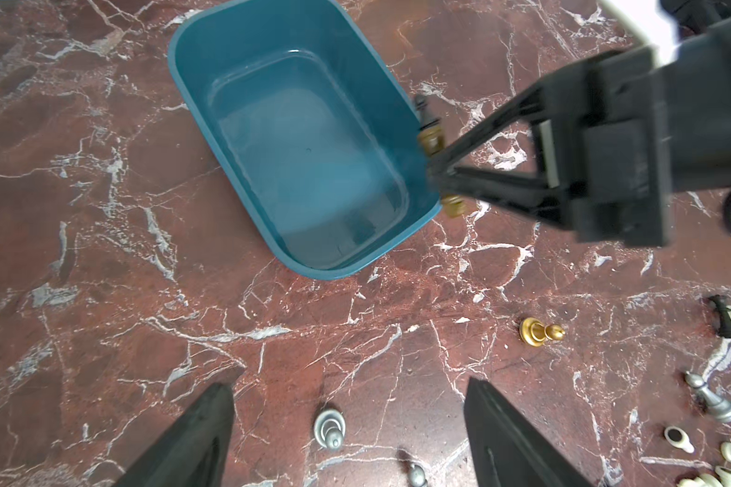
- If the gripper moves 9.7 cm in the direction it points, is it still short of the gold pawn at (537, 333), or not?
A. Yes
B. No
- A.
- So is the gold pawn at (537, 333) left of the fingers, or right of them?
A. left
B. right
- B.
